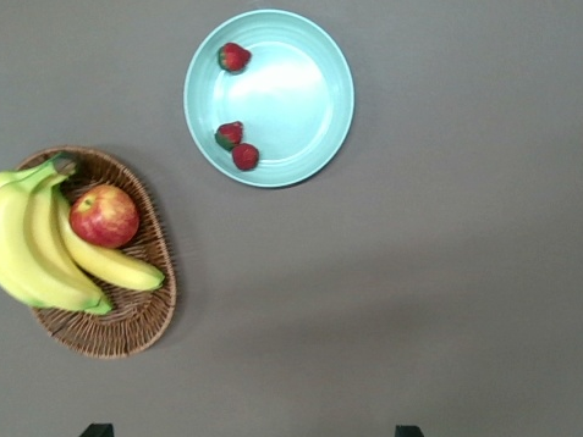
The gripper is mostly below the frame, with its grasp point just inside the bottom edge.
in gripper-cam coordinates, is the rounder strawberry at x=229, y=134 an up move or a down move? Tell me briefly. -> Up, in the camera frame.
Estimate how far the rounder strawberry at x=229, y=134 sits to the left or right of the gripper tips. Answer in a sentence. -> It comes to 5.7 centimeters left.
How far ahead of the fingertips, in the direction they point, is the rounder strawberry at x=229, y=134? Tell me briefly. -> The rounder strawberry at x=229, y=134: 40.7 centimeters.
